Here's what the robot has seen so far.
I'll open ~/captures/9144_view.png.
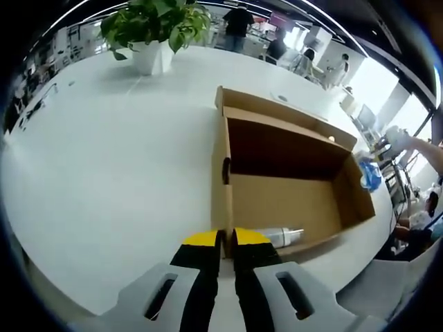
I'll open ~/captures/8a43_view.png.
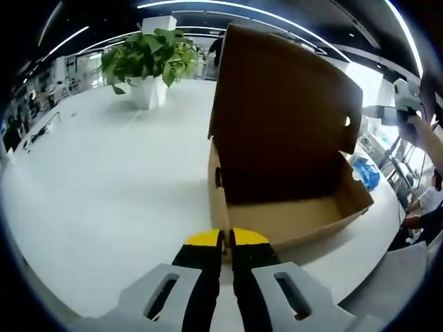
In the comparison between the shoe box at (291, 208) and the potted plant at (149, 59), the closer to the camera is the shoe box.
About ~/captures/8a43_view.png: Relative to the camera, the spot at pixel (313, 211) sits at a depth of 23.6cm.
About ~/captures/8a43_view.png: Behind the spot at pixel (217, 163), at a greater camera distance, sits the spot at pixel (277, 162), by 9.1cm.
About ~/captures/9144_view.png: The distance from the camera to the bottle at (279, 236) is 16.3cm.
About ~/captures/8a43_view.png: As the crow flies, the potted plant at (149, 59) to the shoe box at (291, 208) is 51.8cm.
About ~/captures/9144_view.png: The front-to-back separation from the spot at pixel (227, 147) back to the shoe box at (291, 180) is 11.5cm.
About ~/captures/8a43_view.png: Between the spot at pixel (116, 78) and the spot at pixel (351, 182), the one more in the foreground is the spot at pixel (351, 182).
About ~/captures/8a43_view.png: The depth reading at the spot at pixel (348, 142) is 23.5cm.
